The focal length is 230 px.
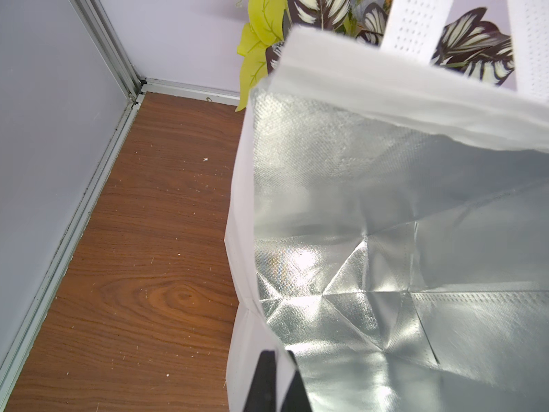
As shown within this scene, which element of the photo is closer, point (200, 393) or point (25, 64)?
point (200, 393)

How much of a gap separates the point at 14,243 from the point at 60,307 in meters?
0.11

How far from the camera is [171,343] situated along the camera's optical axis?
313 mm

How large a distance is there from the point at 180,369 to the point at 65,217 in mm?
316

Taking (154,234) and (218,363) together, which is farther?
(154,234)

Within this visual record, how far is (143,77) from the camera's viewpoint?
1.751 ft

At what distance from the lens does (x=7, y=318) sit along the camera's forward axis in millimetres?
313

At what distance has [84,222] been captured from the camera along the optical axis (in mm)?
385

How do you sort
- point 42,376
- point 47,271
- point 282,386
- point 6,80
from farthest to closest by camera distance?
point 47,271 → point 6,80 → point 42,376 → point 282,386

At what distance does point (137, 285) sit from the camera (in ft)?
1.13

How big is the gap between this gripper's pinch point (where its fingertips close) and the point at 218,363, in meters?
0.27

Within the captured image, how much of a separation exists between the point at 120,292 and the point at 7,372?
155 millimetres

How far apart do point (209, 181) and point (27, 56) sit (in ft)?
0.95

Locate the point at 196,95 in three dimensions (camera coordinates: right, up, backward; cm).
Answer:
(-17.0, 22.1, -52.2)

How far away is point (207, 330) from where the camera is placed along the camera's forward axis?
12.69 inches

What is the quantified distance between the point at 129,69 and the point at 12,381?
52.6 cm

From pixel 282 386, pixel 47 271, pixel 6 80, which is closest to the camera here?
pixel 282 386

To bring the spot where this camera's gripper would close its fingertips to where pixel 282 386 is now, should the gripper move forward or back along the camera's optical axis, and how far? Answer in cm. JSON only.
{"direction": "back", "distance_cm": 2.4}

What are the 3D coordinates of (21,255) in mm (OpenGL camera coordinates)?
(-380, -69, -345)

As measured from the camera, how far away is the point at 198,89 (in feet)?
1.72

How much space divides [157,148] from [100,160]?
11.7 cm

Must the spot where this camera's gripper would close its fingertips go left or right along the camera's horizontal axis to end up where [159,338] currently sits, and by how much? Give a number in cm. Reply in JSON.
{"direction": "left", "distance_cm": 16.3}

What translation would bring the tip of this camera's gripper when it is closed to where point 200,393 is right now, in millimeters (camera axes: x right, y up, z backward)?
(-100, -175, -198)

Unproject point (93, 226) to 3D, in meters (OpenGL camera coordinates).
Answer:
(-0.299, -0.032, -0.382)

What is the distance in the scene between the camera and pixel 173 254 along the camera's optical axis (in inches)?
14.44

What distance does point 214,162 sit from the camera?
0.45 metres
